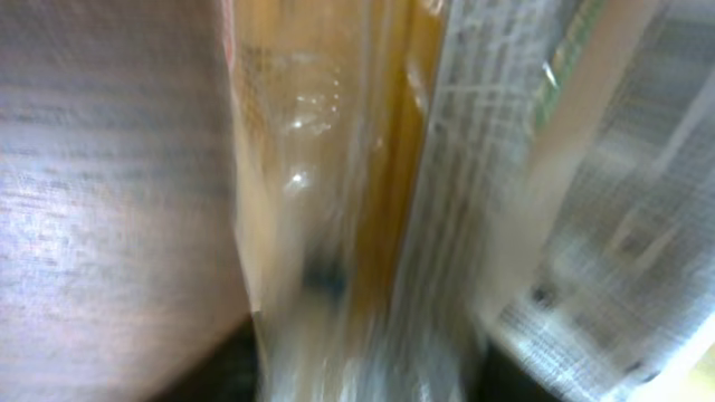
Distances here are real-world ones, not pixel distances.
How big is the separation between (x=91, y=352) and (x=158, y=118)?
11.0 cm

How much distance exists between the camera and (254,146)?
102 mm

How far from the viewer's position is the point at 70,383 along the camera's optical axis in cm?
15.7

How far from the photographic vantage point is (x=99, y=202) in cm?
11.7

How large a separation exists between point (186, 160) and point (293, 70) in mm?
47

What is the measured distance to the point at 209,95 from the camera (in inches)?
4.08

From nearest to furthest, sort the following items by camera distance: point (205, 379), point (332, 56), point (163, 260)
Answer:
1. point (205, 379)
2. point (332, 56)
3. point (163, 260)

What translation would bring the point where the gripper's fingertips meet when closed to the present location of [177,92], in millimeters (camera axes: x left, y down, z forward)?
(51, -65, 7)

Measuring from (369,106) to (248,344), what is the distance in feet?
0.207

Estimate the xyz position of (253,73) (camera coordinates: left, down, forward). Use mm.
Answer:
(27, -33, 93)

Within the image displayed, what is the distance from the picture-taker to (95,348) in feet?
0.485

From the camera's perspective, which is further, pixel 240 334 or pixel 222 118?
pixel 222 118

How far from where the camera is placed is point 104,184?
4.50 inches

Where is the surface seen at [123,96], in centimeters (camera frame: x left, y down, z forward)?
(6.7, -3.0, 10.2)

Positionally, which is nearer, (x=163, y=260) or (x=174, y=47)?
(x=174, y=47)

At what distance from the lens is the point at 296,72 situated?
0.303 ft

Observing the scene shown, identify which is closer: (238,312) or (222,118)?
(222,118)

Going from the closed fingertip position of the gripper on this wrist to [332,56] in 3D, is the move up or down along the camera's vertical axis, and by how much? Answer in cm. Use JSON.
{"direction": "up", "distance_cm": 7.0}

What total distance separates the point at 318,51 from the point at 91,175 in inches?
3.26

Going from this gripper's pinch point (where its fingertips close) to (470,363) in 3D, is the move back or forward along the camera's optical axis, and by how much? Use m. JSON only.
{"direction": "back", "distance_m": 0.027}

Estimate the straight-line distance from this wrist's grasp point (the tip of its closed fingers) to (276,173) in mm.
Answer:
48

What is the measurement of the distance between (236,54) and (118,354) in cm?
13.6

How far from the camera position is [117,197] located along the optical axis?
0.117 metres

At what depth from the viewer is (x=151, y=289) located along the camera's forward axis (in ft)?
0.443

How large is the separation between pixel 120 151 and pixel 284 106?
2.18 inches

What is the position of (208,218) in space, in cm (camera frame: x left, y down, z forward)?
(5.1, 0.6, 12.2)

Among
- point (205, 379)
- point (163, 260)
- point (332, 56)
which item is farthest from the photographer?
point (163, 260)
